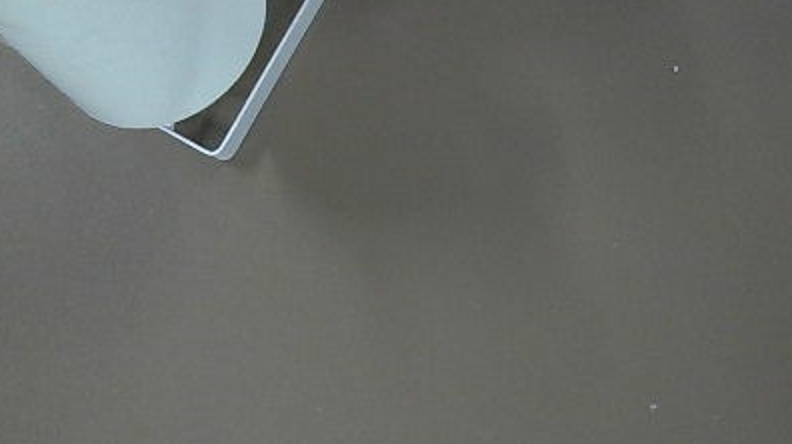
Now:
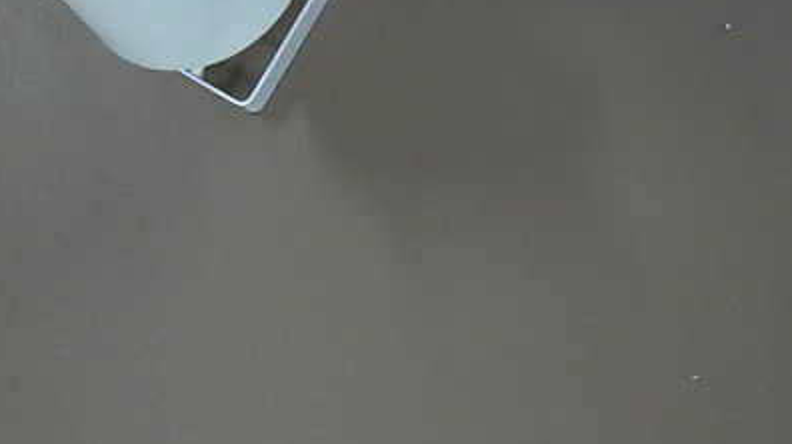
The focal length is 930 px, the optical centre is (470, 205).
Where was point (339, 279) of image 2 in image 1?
[309, 320]
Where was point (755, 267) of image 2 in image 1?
[708, 298]
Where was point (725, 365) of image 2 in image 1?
[682, 393]
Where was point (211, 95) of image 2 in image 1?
[182, 146]
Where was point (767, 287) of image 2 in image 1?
[720, 317]
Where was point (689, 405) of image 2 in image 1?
[648, 433]
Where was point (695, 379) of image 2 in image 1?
[653, 408]
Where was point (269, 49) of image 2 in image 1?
[238, 100]
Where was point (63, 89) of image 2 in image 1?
[40, 143]
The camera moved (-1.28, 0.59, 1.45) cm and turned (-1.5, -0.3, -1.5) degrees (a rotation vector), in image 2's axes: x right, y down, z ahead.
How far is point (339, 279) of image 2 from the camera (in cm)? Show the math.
In image 1: (309, 320)
Lens distortion: small
Without the rotation = (309, 320) rotated by (1.5, 0.3, 1.5) degrees = (312, 291)
Disparity in x = 312 - 339 = -27 px
Pixels from centre = 312 - 470 = -158 px
Depth = (focal length × move right - pixels from centre × move ahead) / disparity = (930 × (-1.28) - (-158) × 1.45) / (-27) = (-1190.4 - (-229.1)) / (-27) = -961.3 / (-27) = 35.6 cm
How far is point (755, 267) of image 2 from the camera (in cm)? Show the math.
In image 1: (708, 298)
Lens distortion: small
Without the rotation = (708, 298) rotated by (1.5, 0.3, 1.5) degrees = (710, 280)
Disparity in x = 710 - 755 = -45 px
Pixels from centre = 710 - 470 = 240 px
Depth = (focal length × move right - pixels from centre × move ahead) / disparity = (930 × (-1.28) - 240 × 1.45) / (-45) = (-1190.4 - 348) / (-45) = -1538.4 / (-45) = 34.2 cm
